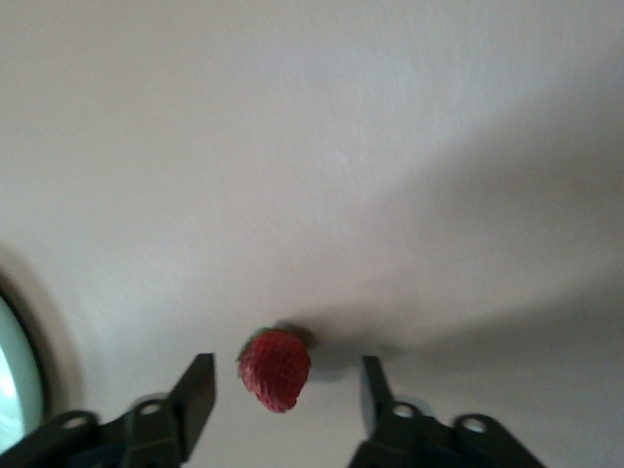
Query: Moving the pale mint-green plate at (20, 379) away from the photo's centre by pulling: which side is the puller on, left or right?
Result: left
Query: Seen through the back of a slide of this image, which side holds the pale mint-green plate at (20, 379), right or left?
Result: right
